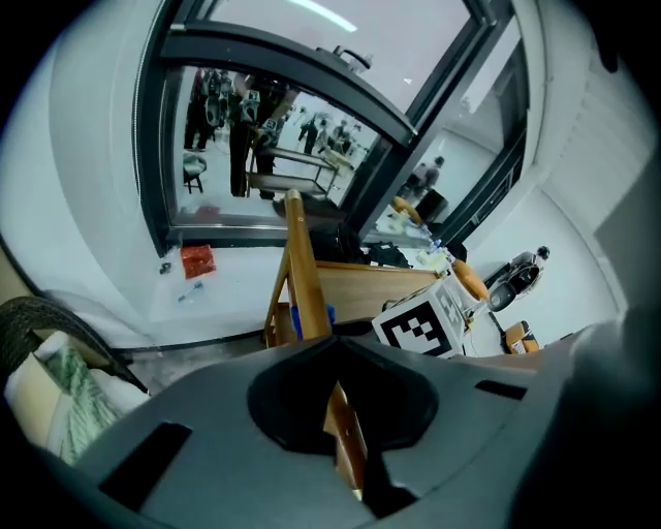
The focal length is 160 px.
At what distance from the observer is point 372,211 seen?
0.741 metres

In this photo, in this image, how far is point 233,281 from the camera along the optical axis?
0.502 m

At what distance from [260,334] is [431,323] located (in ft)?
1.576

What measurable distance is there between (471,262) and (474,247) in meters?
0.302

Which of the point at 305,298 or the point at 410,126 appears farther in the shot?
the point at 410,126

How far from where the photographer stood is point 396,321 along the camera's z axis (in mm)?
136

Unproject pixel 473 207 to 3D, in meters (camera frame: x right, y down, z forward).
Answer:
(1.713, -0.680, 1.484)

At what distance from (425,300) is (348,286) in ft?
0.801

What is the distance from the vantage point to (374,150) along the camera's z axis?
0.679 metres

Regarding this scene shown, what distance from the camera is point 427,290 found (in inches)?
5.17

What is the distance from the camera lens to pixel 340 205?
0.925 meters

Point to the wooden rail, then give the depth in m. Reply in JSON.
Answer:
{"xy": [307, 290], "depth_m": 0.153}

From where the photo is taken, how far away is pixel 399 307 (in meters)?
0.136

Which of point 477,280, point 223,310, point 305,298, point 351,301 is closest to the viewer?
point 305,298

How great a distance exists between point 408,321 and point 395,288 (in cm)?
33.0

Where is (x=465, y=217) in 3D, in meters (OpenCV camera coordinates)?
(1.648, -0.565, 1.586)

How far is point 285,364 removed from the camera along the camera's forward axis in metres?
0.063

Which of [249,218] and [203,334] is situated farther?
[249,218]
